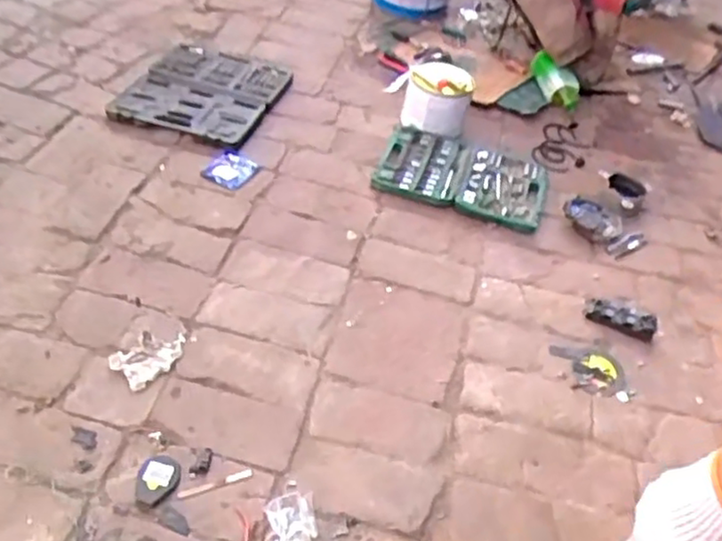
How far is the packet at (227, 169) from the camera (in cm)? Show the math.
Opposite edges: (201, 174), (260, 167)
Real span ≈ 13.4 cm
Apparent span = √((260 - 201)² + (174 - 167)²) = 59 px
Focal length ≈ 700 px
Distance from the camera = focal length · real span / apparent span = 700 · 13.4 / 59 = 159.0 cm
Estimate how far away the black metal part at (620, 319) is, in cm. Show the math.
Opposite edges: (586, 303), (656, 330)
Real span ≈ 14.8 cm
Apparent span = √((656 - 586)² + (330 - 303)²) = 75 px
Distance from the camera = focal length · real span / apparent span = 700 · 14.8 / 75 = 138.1 cm
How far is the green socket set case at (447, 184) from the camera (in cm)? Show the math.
Opposite edges: (383, 155), (544, 201)
Real span ≈ 39.3 cm
Apparent span = √((544 - 383)² + (201 - 155)²) = 167 px
Distance from the camera = focal length · real span / apparent span = 700 · 39.3 / 167 = 164.7 cm
